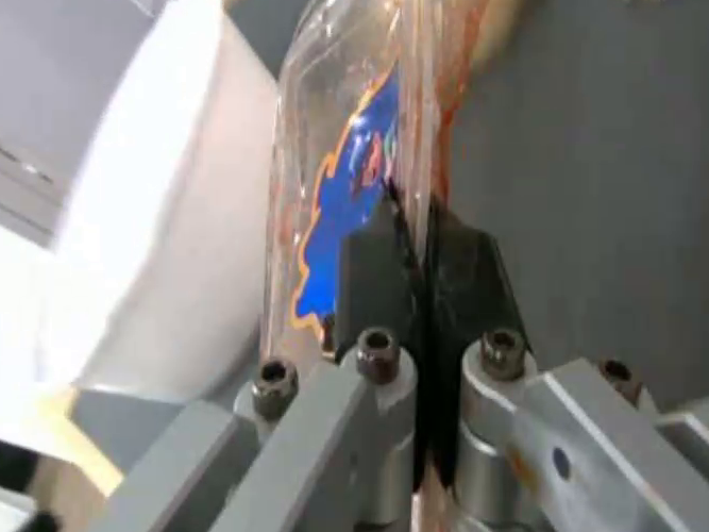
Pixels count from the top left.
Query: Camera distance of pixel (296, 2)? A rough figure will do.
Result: Close to 0.47 metres.
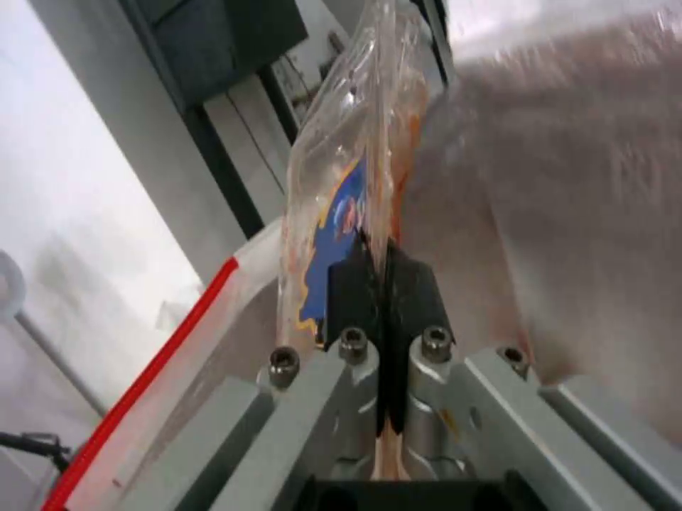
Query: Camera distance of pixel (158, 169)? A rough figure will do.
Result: Close to 0.79 metres.
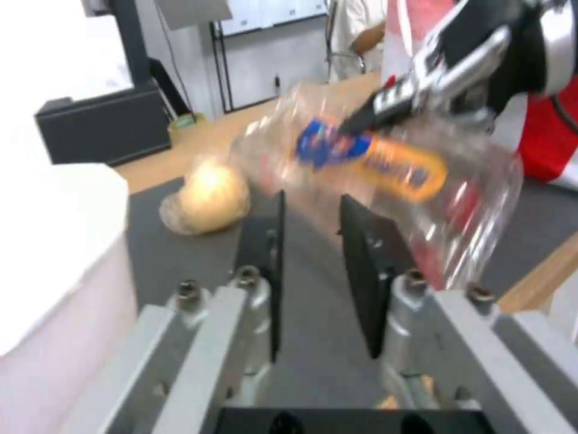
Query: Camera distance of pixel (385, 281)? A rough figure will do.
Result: Close to 0.09 metres.
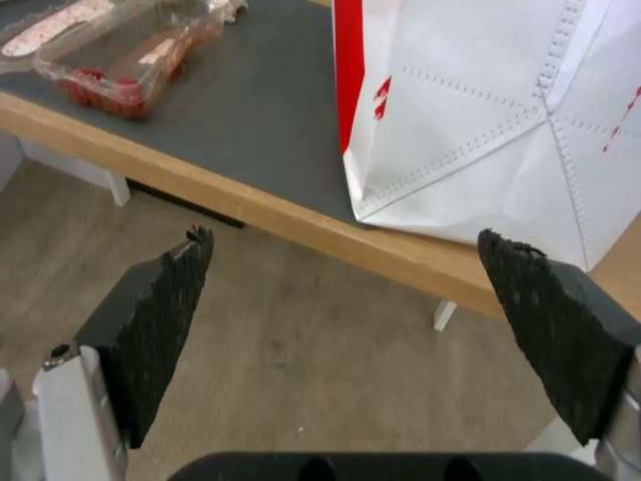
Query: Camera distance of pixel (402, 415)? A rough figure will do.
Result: Close to 1.03 metres.
